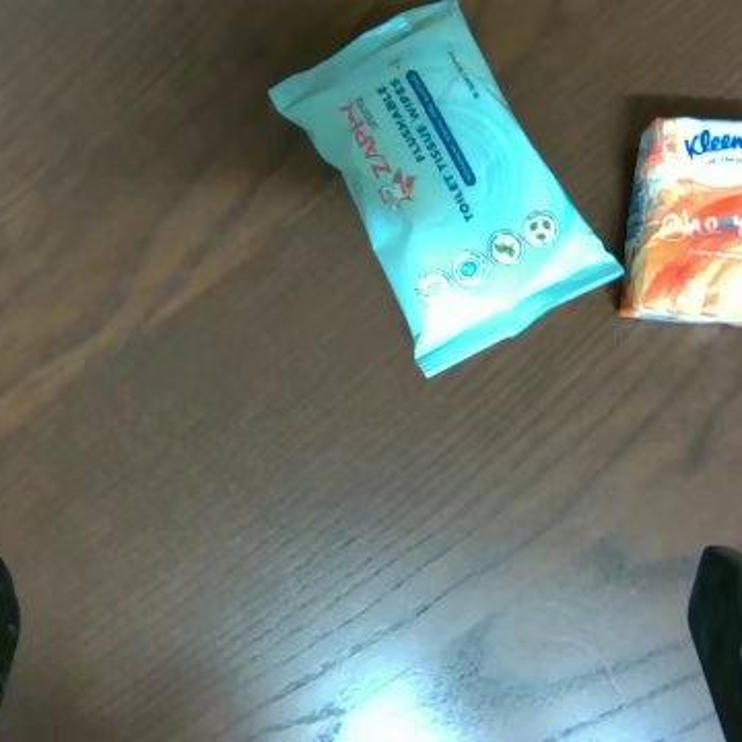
how far left-right is the teal wipes pack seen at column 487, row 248 relative to the hand
[A] left 5 cm
[B] right 5 cm
B
Horizontal and vertical move so the jaws point at the packet seen at column 722, row 167?
[A] left 14 cm, then up 4 cm
[B] left 14 cm, then down 4 cm
[C] right 14 cm, then down 4 cm
[D] right 14 cm, then up 4 cm
D
How far to go forward till I'm level with the packet seen at column 722, row 167?
[A] 28 cm
[B] 18 cm
B
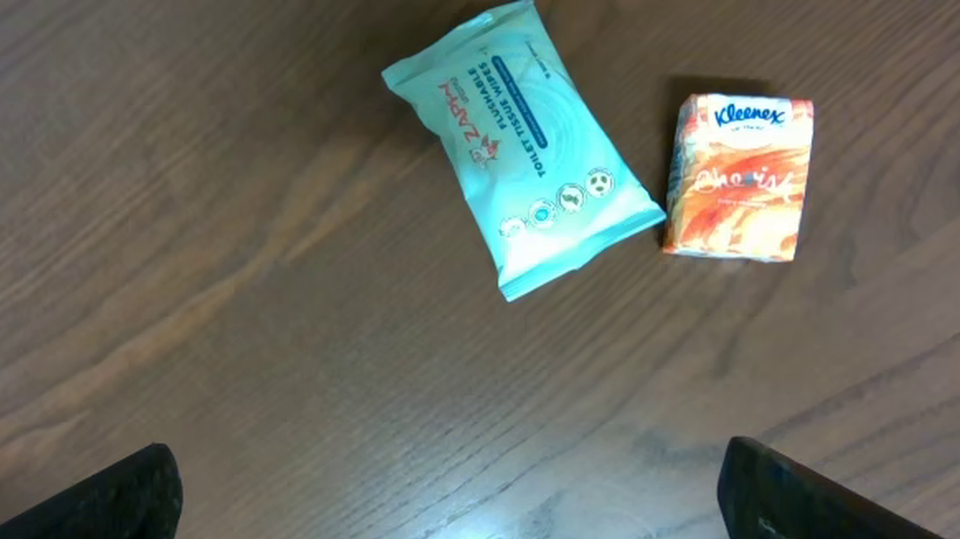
how far left-right is the packet seen at column 744, row 134 relative to the hand
[A] right 14 cm
[B] left 14 cm
A
Horizontal and vertical move so the jaws point at the teal wipes pack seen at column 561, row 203?
[A] right 6 cm, then up 1 cm
[B] left 6 cm, then up 1 cm
A
How far to go forward till I'm level with the packet seen at column 744, row 134?
[A] 12 cm
[B] 18 cm
[C] 26 cm
B
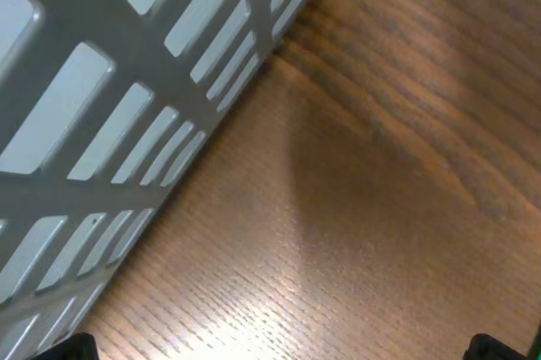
how far left-right is the grey basket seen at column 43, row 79 relative to the hand
[A] left 5 cm
[B] right 5 cm
A
How far to go forward till I'm level with the grey basket in centimeters? Round it.
2 cm.
